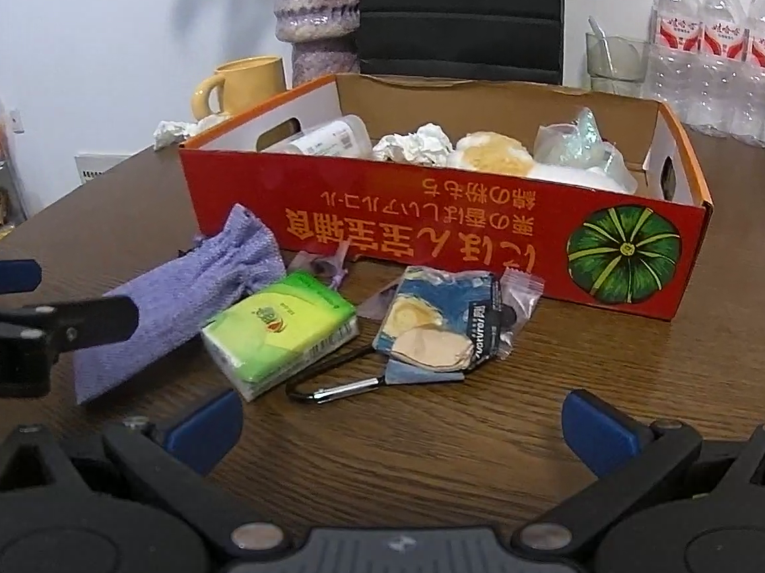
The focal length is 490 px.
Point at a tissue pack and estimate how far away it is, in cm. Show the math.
Position in the image: (272, 335)
Edge pixels: (220, 366), (339, 294)
Apparent size = √((339 − 220)² + (366 − 294)²) = 139 px
Real size ≈ 6.7 cm
Depth = focal length × real size / apparent size = 490 × 6.7 / 139 = 23.6 cm
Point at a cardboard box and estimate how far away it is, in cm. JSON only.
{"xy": [400, 213], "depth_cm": 26.9}
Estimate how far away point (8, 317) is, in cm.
12.4
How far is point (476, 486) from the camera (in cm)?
17.3
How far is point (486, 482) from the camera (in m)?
0.175
